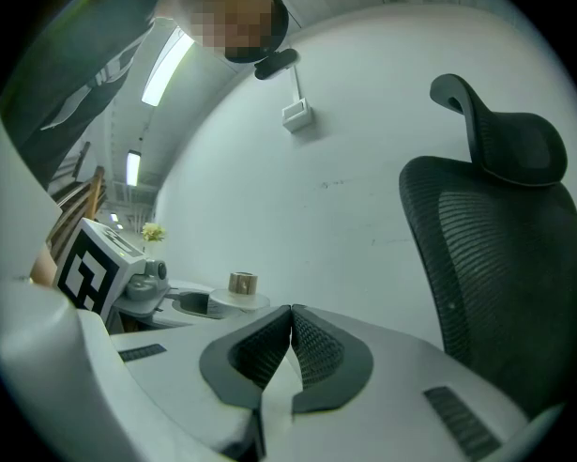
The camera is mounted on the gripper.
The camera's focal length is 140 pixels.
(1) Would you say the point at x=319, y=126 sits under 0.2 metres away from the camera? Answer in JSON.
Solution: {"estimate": false}
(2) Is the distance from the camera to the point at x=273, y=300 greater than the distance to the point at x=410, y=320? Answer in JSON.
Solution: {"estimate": true}
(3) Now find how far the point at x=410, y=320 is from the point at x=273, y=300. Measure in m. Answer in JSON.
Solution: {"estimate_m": 0.341}
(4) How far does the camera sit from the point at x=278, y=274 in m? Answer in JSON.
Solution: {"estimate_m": 0.392}
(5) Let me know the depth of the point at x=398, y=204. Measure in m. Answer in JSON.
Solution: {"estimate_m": 0.233}
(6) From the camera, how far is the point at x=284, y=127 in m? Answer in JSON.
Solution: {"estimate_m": 0.419}
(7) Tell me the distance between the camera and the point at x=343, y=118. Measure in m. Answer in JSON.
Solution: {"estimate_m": 0.304}
